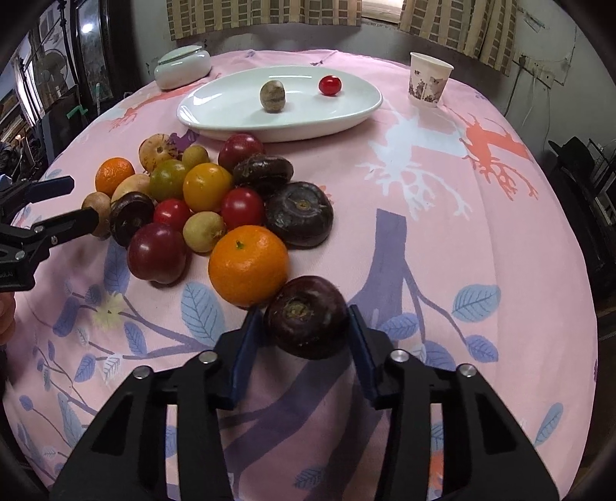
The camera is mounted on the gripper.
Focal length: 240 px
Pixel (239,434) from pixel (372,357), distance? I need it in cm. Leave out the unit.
8.2

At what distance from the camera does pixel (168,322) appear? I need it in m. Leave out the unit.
0.124

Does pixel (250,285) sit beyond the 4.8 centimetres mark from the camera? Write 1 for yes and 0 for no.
1

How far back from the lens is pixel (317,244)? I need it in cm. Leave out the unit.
14.9

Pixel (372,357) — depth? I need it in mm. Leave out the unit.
78

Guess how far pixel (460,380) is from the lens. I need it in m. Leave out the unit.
0.059

